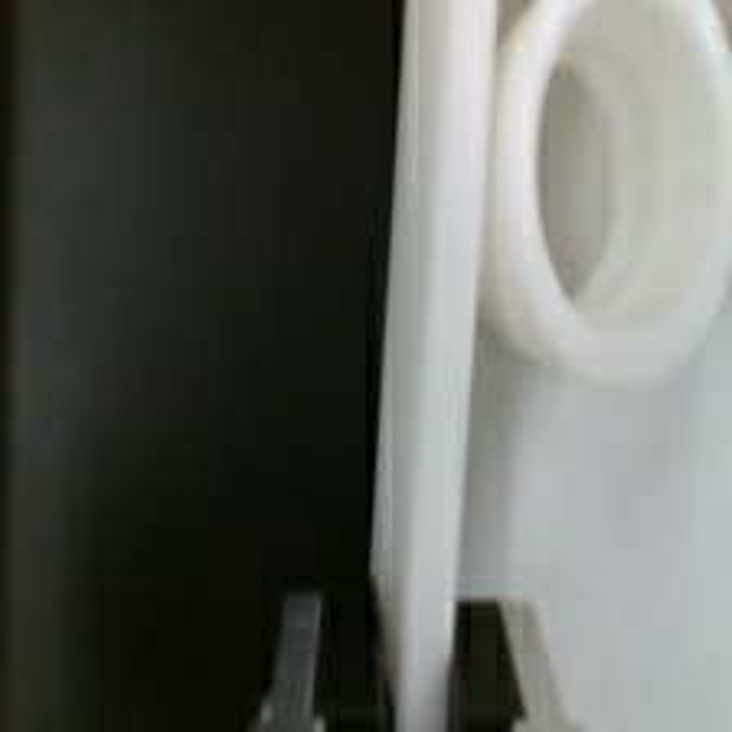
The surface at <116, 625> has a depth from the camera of 10 cm.
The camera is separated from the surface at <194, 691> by 10 cm.
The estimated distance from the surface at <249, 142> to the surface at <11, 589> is 7 cm.
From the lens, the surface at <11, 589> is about 10 cm away.
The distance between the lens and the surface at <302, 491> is 10 cm.
